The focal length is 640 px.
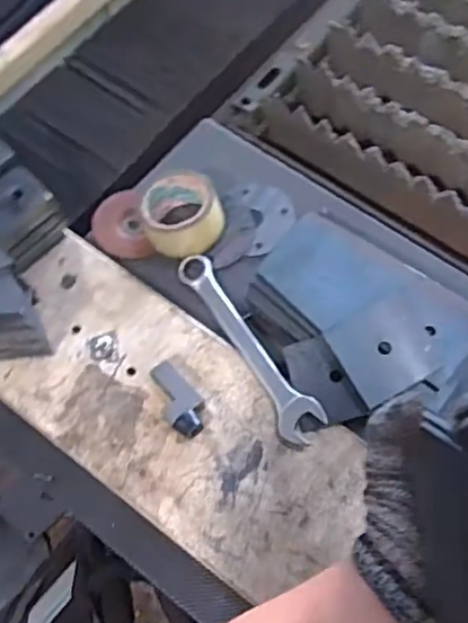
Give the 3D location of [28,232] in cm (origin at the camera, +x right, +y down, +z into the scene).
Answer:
(-23.3, -8.6, 78.4)

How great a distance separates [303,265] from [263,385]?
15.3 centimetres

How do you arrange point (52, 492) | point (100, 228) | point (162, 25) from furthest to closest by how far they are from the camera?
point (52, 492) > point (162, 25) > point (100, 228)

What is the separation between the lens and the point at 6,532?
1501mm

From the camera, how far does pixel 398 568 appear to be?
37.0cm

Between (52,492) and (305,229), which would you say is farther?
(52,492)

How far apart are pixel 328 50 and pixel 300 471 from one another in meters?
0.660

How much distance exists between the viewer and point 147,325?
30.71 inches

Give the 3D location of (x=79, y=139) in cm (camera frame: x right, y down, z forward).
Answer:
(-21.3, -23.6, 97.1)

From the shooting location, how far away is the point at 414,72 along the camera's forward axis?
37.11 inches

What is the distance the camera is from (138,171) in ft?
2.968

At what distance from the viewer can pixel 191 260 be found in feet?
2.710

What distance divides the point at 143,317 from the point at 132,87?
402mm

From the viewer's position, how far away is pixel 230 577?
627 mm

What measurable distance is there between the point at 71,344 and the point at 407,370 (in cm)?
39.3

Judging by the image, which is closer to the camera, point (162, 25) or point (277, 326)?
point (277, 326)

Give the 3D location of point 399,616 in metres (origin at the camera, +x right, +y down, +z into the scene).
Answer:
(0.101, 0.187, 0.363)

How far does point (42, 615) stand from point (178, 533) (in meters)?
0.908

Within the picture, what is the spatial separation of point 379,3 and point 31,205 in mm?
618

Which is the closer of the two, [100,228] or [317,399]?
[317,399]

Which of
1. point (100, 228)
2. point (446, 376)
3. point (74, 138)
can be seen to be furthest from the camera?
point (74, 138)

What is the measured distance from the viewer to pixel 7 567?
1466mm

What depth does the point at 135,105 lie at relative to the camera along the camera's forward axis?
995 mm
